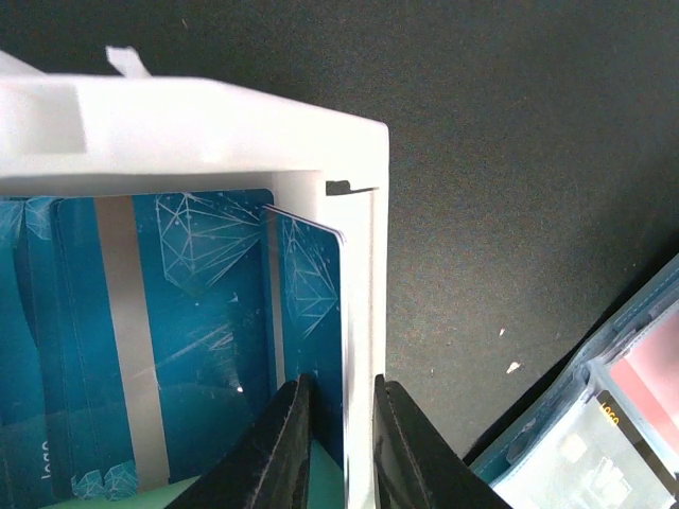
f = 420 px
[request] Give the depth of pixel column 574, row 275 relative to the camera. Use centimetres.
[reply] About 16.4 centimetres
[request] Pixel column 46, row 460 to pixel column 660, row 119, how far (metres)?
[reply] About 0.238 metres
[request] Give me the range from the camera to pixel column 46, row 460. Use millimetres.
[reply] About 118 millimetres
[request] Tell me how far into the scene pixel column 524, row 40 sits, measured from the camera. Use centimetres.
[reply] About 13.6 centimetres
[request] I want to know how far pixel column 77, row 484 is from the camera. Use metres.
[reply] About 0.122 metres
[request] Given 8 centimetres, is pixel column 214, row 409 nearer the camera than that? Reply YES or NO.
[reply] NO
